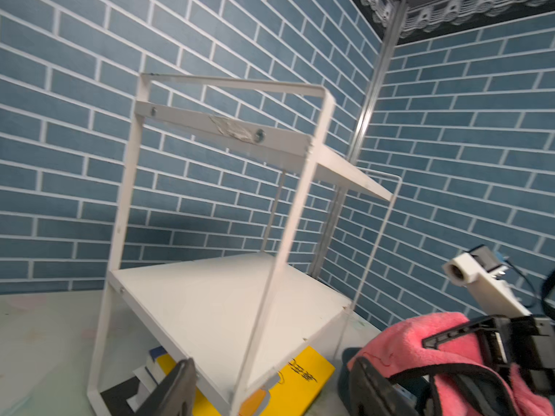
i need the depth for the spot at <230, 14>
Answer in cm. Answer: 54.9 cm
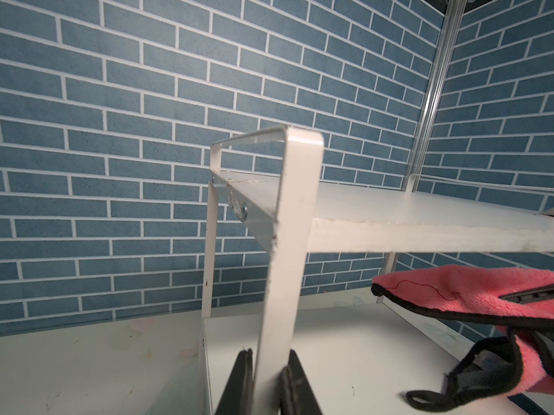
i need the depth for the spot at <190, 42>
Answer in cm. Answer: 46.8 cm
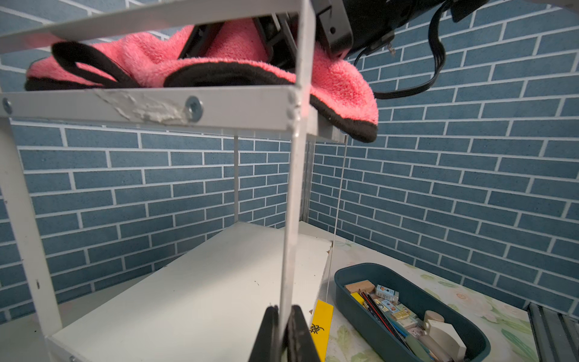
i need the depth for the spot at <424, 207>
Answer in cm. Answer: 65.1 cm
